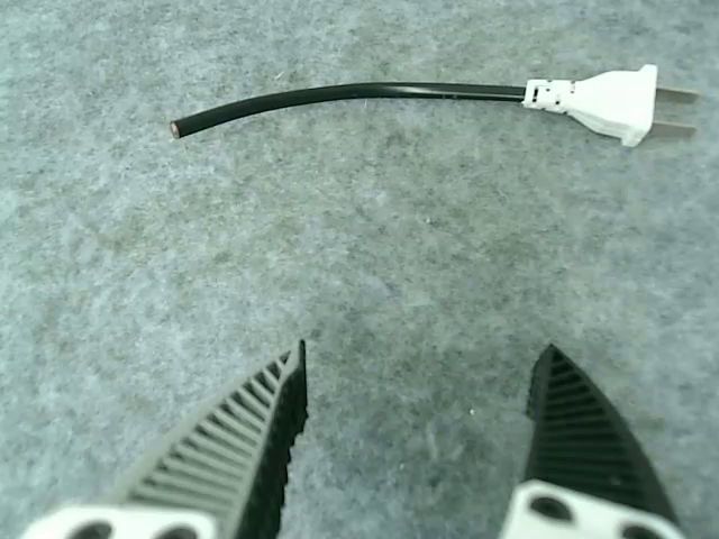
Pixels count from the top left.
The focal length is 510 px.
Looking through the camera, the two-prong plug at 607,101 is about 16.1 cm away.
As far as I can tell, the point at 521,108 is 17.6 cm from the camera.
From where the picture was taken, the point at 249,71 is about 19.4 cm away.
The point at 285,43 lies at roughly 19.7 cm from the camera.
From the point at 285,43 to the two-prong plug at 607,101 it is 11.7 cm.
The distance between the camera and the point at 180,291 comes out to 16.8 cm.
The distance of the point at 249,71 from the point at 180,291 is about 8.9 cm.
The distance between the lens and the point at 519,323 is 15.3 cm.
